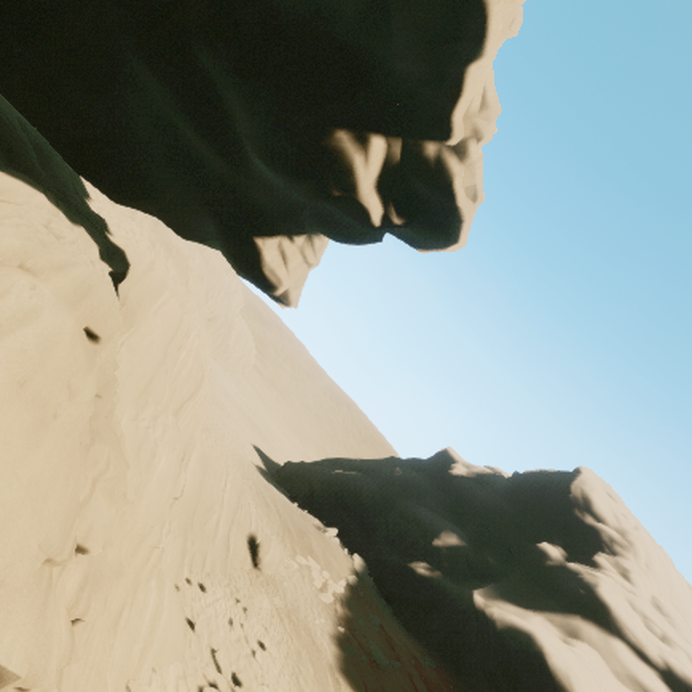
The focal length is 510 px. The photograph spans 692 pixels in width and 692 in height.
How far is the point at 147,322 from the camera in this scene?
15261 millimetres

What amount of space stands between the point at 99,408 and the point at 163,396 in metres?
7.69

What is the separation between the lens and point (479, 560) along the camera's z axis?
3721cm

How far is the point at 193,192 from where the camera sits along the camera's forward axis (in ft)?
38.5

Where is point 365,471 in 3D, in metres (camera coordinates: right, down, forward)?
(1.70, 12.50, 52.64)

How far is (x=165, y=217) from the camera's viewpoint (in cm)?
1323

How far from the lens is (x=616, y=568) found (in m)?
38.2

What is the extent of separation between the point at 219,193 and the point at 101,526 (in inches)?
294

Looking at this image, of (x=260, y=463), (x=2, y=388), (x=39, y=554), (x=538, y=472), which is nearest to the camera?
(x=2, y=388)

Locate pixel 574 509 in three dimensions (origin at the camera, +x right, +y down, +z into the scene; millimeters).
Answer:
(17766, 12782, 43142)

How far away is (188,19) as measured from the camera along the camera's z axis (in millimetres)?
8161

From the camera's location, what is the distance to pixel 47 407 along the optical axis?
263 inches

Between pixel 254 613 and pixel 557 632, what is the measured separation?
59.6 feet

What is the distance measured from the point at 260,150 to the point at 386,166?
8.29 feet

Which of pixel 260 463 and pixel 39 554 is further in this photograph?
pixel 260 463

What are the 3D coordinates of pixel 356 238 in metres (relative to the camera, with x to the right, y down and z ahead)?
(0.19, -2.59, 12.14)

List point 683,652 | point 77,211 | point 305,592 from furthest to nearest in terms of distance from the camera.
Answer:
1. point 683,652
2. point 305,592
3. point 77,211

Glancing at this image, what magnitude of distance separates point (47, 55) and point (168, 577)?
14698mm

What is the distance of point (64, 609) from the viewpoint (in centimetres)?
746

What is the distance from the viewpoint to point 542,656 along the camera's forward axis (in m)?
25.9

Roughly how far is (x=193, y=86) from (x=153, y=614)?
43.6 feet

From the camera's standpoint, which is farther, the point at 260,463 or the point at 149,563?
the point at 260,463
